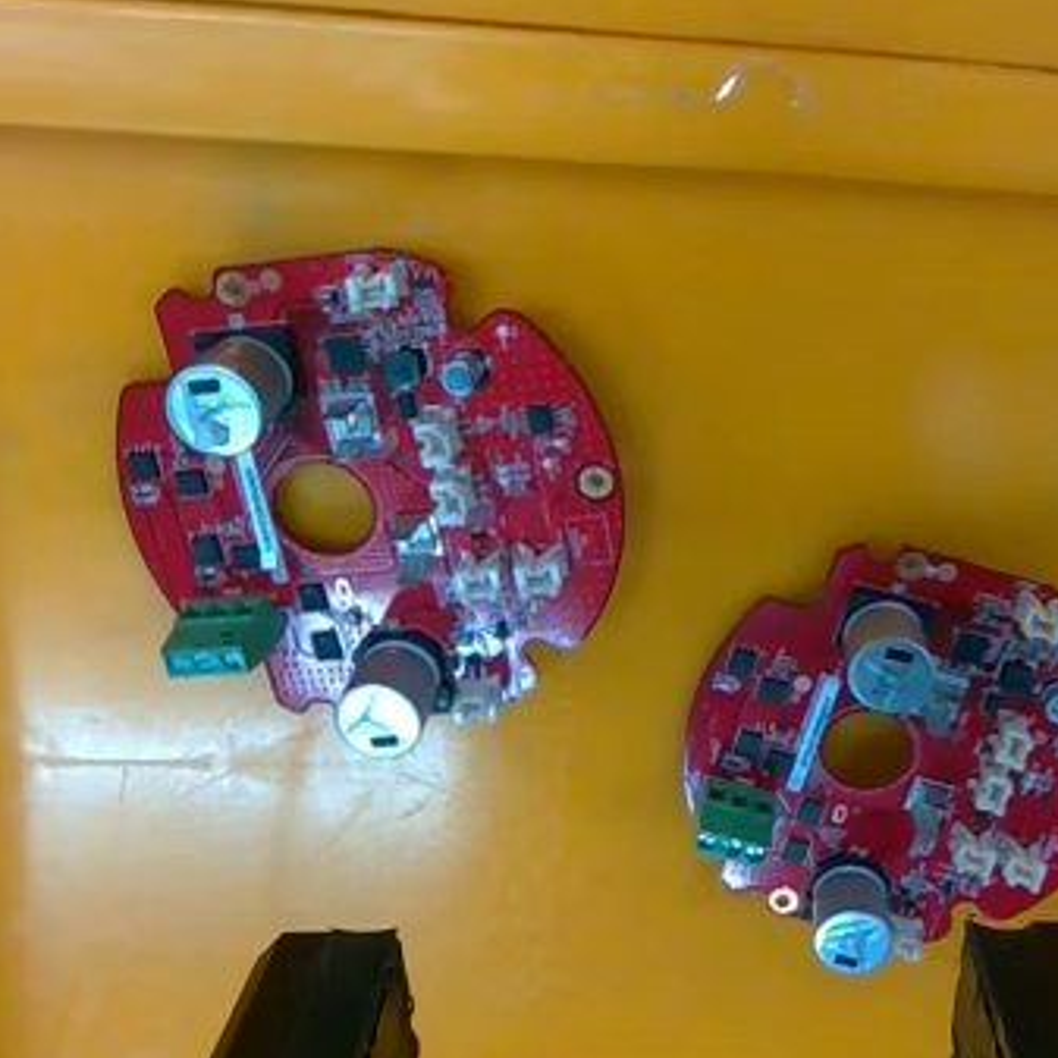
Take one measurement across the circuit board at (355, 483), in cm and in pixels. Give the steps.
True size ≈ 9.0 cm
Opposite edges: (120, 483), (620, 483)
Apparent size = 620 − 120 = 500 px
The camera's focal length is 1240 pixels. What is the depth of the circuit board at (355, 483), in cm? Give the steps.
Depth = focal length × true size / apparent size = 1240 × 9.0 / 500 = 22.3 cm
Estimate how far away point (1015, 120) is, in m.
0.151
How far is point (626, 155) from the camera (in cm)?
14.8
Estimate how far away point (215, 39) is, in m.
0.139
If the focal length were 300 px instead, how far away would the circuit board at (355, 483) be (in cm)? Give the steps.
Depth = focal length × true size / apparent size = 300 × 9.0 / 500 = 5.4 cm
